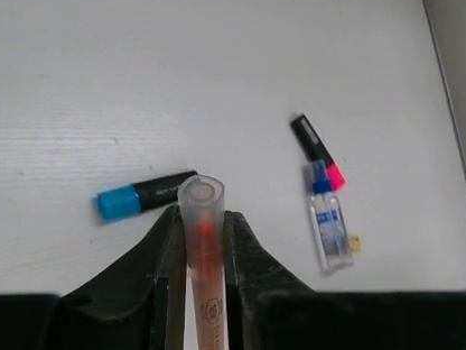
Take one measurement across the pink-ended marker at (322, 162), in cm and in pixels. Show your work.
True size ~ 10.6 cm
Edges: (294, 118), (339, 189)
Apparent size = sqrt((339 - 294)**2 + (189 - 118)**2) = 84 px
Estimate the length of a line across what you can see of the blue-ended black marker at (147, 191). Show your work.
True size ~ 2.4 cm
Edges: (145, 182), (152, 208)
Apparent size = sqrt((152 - 145)**2 + (208 - 182)**2) = 27 px
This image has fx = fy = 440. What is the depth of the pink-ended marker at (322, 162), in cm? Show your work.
Distance from the camera = focal length * true size / apparent size = 440 * 10.6 / 84 = 55.5 cm
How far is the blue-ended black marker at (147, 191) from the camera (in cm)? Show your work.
Distance from the camera = focal length * true size / apparent size = 440 * 2.4 / 27 = 39.1 cm
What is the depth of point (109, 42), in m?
0.420
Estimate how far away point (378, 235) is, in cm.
60.2
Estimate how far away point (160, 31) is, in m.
0.457
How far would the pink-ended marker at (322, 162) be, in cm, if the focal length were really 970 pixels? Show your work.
Distance from the camera = focal length * true size / apparent size = 970 * 10.6 / 84 = 122.4 cm
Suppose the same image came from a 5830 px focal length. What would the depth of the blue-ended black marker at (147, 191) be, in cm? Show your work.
Distance from the camera = focal length * true size / apparent size = 5830 * 2.4 / 27 = 518.2 cm
